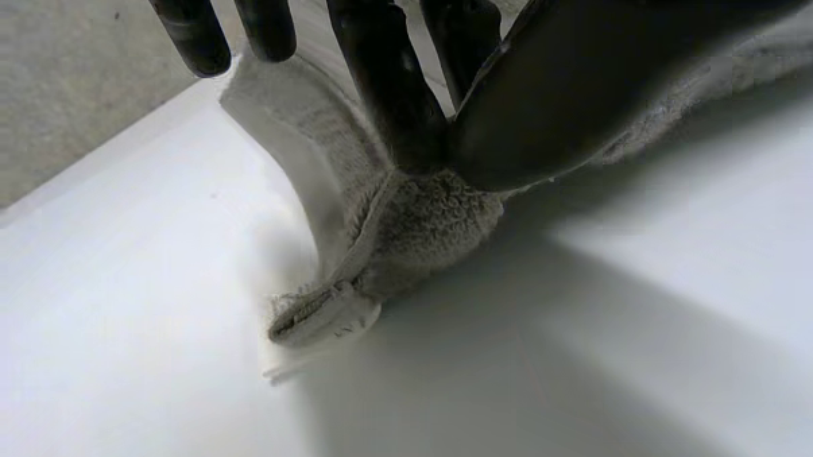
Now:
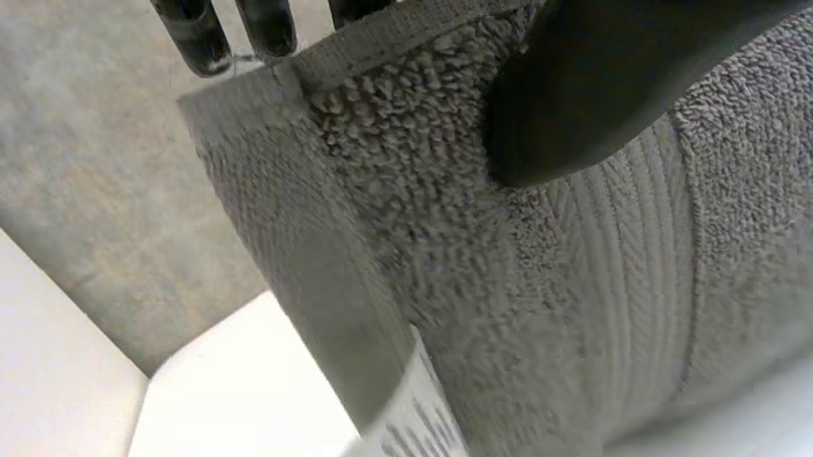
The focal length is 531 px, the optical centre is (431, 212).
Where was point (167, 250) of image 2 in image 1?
out of view
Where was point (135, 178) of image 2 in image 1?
out of view
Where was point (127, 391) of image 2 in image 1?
out of view
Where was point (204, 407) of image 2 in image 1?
out of view
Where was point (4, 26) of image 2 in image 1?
out of view
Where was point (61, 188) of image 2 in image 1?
out of view
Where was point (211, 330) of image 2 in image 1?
out of view
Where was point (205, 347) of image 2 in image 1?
out of view
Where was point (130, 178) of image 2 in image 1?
out of view
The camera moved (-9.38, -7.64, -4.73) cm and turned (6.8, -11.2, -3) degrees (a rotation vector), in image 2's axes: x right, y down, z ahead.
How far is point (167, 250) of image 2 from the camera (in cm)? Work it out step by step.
Same point in image 1: out of view, so can't triangulate
Estimated depth ≈ 64.4 cm
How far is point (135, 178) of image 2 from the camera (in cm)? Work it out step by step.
Same point in image 1: out of view, so can't triangulate
Estimated depth ≈ 61.3 cm
